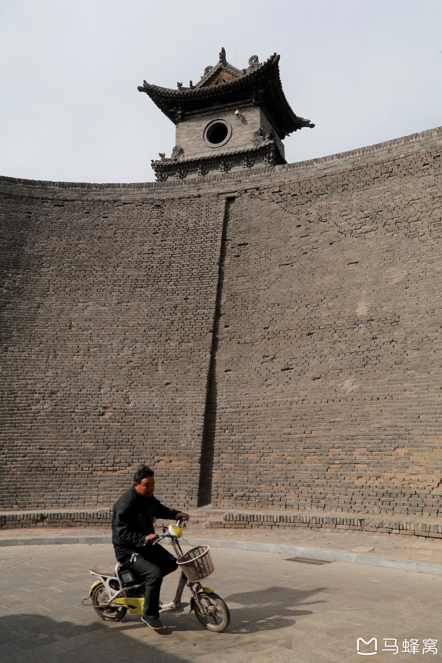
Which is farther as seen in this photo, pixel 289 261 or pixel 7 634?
pixel 289 261

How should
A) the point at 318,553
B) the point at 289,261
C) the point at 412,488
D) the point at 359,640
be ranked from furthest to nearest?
the point at 289,261 > the point at 412,488 > the point at 318,553 > the point at 359,640

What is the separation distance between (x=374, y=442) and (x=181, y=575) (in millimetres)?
5510

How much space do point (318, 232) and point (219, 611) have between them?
9.68 meters

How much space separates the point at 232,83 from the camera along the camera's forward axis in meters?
23.2

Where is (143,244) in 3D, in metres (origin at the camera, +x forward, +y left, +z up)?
(12.96, 2.04, 2.29)

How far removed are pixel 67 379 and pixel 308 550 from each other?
6538 millimetres

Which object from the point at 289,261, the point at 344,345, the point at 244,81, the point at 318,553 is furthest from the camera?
the point at 244,81

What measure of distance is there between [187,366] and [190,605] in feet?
23.4

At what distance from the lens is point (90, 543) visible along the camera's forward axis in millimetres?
7434

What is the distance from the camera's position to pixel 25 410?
10.2m

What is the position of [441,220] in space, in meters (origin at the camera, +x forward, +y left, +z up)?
(10.18, -4.55, 2.30)

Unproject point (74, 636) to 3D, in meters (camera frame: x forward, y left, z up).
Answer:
(3.37, 1.00, -2.09)

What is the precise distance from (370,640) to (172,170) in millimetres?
23857

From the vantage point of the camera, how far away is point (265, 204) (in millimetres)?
12922

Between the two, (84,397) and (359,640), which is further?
(84,397)

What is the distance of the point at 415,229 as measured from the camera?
10.4 m

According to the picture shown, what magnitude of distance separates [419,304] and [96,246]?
816 cm

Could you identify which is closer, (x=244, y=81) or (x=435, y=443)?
(x=435, y=443)

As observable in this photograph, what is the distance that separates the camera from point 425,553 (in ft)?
19.7

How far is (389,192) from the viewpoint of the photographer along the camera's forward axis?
11.3 metres

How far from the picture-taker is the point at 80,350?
11.3 meters

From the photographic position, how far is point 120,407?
10.2m
